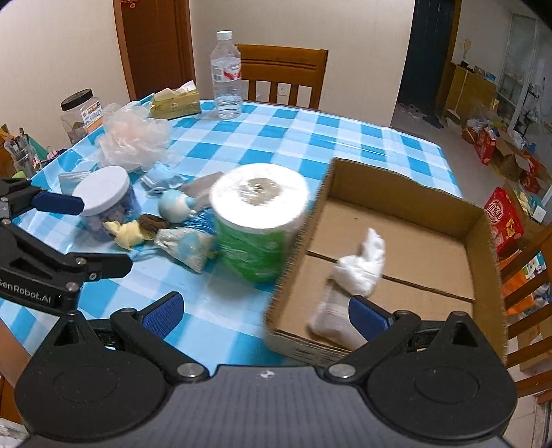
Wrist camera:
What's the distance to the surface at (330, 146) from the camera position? 19.7 inches.
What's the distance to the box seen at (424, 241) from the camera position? 12.8 inches.
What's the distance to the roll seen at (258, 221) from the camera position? 9.0 inches.
